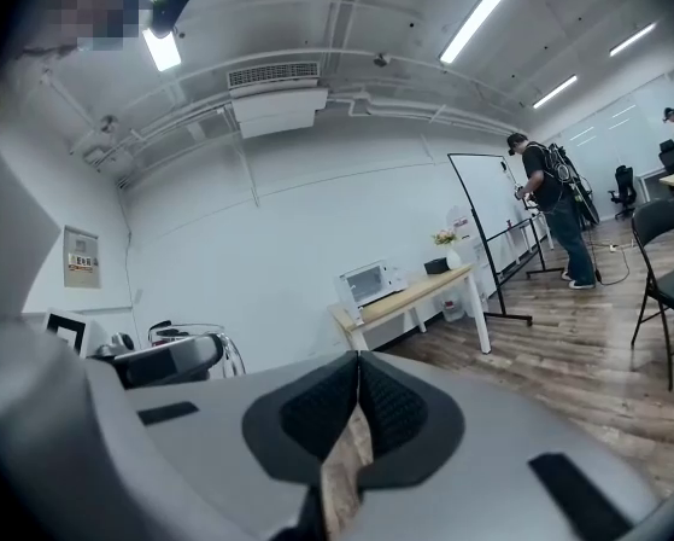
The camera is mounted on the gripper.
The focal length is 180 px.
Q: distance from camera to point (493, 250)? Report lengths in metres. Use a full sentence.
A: The estimated depth of point (493, 250) from the camera is 2.33 meters.
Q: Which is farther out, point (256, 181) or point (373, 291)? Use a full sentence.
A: Out of point (256, 181) and point (373, 291), the one further from the camera is point (256, 181).
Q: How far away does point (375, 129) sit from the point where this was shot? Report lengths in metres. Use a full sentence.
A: In camera coordinates, point (375, 129) has a depth of 2.27 meters.
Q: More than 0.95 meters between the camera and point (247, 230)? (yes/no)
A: Yes
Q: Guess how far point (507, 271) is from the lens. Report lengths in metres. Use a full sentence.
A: Point (507, 271) appears at a camera distance of 2.37 meters.
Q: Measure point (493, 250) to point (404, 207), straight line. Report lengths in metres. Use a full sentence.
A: The actual distance between point (493, 250) and point (404, 207) is close to 1.74 meters.
